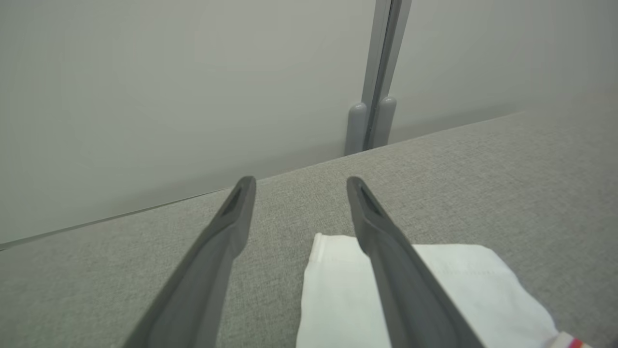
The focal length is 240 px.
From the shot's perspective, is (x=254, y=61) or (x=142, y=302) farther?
(x=254, y=61)

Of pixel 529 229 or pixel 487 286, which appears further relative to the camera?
pixel 529 229

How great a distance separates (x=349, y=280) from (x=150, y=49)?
387 millimetres

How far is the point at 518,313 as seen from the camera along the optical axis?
12.3 centimetres

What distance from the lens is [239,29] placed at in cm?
33.3

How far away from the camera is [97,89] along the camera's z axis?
1.124 ft

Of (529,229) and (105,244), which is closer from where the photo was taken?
(529,229)

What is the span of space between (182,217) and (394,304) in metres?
0.190

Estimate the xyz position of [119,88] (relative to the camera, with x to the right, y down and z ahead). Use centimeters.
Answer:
(-28.7, -12.1, 34.9)

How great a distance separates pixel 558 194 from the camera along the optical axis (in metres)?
0.177

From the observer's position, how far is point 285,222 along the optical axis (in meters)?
0.181

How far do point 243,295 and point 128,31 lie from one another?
1.198 feet

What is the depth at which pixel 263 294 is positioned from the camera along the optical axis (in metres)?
0.142

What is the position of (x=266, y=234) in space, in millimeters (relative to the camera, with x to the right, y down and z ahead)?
(-31, 50, 175)

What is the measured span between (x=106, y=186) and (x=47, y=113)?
0.175 metres

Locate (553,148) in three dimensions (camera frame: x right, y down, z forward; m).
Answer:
(0.240, -0.018, 0.220)

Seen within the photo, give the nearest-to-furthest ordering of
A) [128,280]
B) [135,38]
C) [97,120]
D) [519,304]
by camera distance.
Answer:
[519,304]
[128,280]
[135,38]
[97,120]

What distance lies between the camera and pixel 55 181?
43.3 centimetres

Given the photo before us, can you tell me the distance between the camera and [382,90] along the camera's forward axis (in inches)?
18.38

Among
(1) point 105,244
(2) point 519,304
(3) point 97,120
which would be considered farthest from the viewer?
(3) point 97,120

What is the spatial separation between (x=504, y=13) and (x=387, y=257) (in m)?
0.566

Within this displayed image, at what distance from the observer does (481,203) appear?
0.178 m

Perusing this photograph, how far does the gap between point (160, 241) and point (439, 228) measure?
208 millimetres
